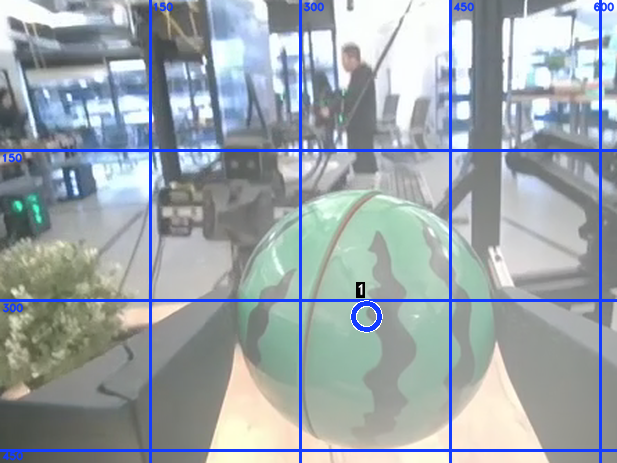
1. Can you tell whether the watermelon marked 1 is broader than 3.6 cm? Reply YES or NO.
YES
